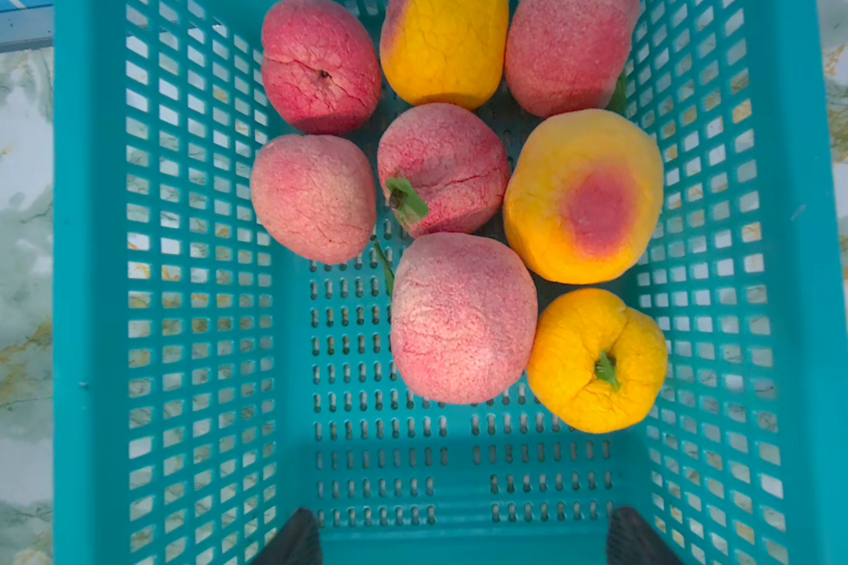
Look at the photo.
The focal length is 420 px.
Please tell me how far I should go up or down in the gripper's own frame to center on the pink peach located at <320, 54>. In cm, please. Reply in plain English.
Go 9.2 cm up.
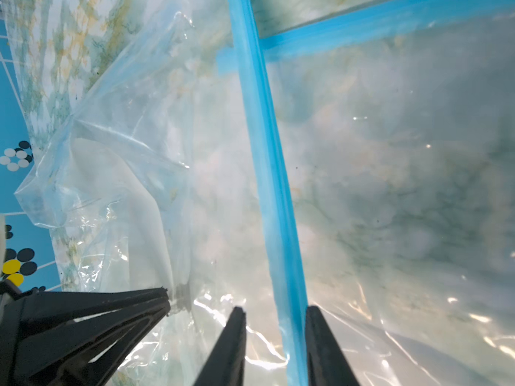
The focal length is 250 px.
Please tell me how far I should go up or down in the gripper's own frame to center on the blue zipper located at <240, 1>. In cm, please. Reply in plain English.
Go 10.8 cm up.
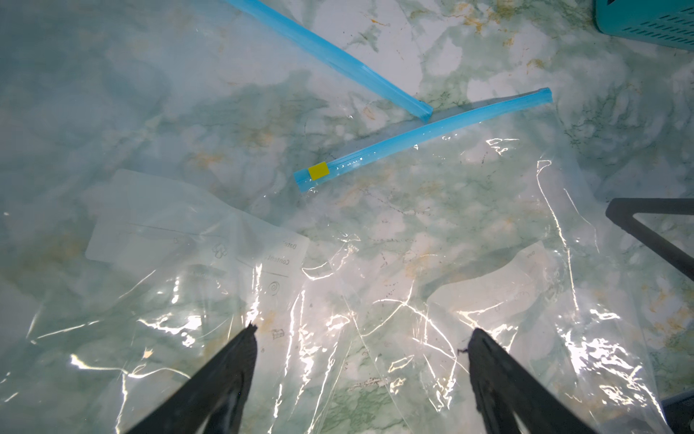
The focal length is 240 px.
Please tell me how far I should go up or down in the gripper's own frame to center on the blue zipper strip located at <420, 134>. In cm, please. Reply in plain English.
Go 4.2 cm up.
